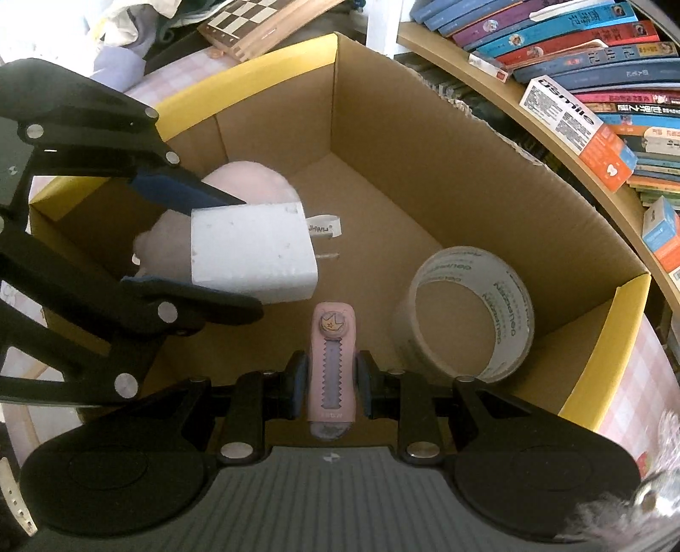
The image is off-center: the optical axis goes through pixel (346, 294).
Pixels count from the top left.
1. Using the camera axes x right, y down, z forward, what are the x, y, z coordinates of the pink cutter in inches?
(0.0, 1.9, 4.7)
